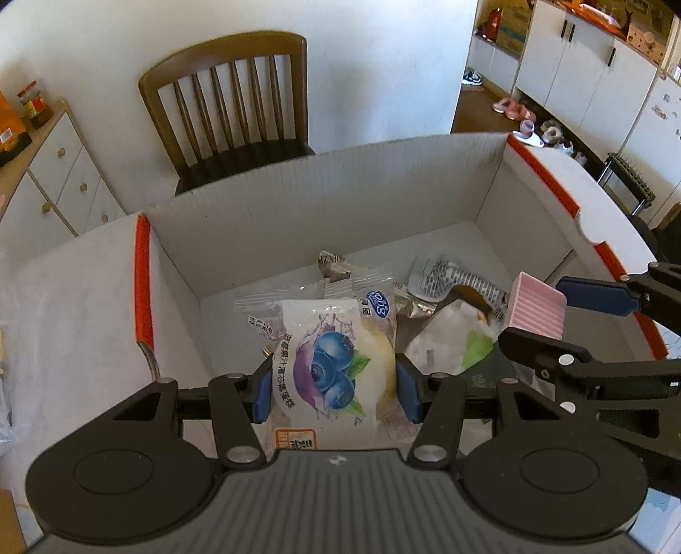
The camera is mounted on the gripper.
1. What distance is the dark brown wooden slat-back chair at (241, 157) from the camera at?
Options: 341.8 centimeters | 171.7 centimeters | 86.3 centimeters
86.3 centimeters
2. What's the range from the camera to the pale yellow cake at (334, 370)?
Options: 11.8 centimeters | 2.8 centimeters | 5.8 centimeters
11.8 centimeters
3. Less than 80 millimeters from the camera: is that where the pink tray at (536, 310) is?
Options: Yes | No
No
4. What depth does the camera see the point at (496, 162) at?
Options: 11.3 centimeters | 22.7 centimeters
22.7 centimeters
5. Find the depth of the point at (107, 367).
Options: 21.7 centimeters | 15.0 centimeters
21.7 centimeters
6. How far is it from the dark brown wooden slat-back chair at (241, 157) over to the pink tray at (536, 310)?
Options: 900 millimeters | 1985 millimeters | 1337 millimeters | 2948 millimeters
900 millimeters
